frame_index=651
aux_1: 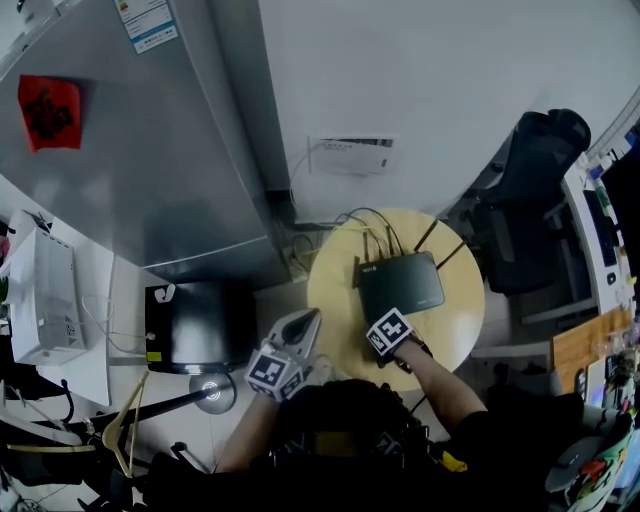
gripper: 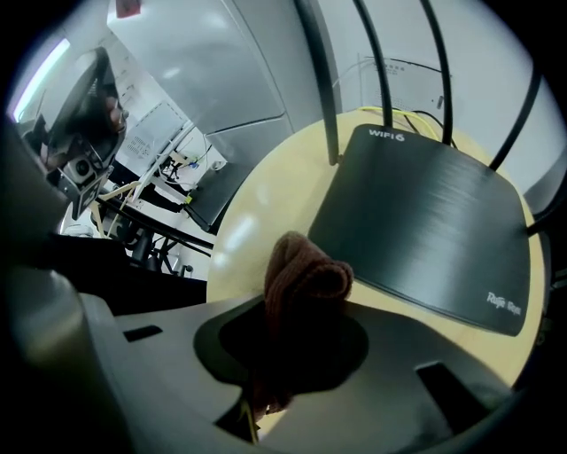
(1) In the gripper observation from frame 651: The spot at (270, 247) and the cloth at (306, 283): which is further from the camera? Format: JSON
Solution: {"estimate": "spot at (270, 247)"}
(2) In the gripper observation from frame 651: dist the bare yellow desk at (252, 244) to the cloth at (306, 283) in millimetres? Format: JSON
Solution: {"estimate_mm": 117}
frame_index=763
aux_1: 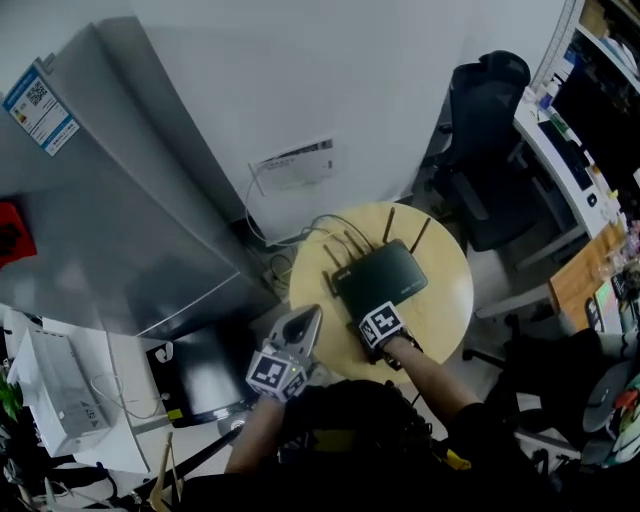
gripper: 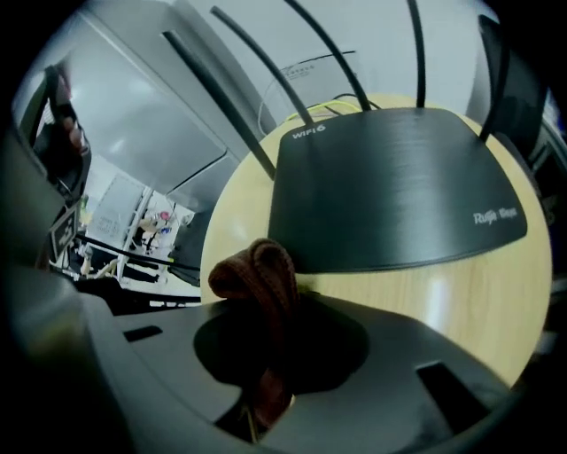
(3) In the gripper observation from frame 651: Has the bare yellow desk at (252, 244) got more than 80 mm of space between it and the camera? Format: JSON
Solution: {"estimate": true}
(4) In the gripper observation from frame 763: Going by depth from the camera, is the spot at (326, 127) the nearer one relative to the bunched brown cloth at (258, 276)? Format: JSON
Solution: {"estimate": false}
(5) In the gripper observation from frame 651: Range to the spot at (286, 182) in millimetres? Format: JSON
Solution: {"estimate_mm": 192}
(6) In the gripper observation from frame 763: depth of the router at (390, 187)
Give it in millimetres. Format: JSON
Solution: {"estimate_mm": 80}
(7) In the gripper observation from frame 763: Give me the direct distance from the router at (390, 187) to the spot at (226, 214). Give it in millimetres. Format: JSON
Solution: {"estimate_mm": 223}
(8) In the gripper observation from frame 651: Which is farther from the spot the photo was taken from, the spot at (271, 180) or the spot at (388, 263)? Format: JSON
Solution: {"estimate": "spot at (271, 180)"}
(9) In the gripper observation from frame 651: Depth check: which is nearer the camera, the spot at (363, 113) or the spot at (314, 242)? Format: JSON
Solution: {"estimate": "spot at (314, 242)"}
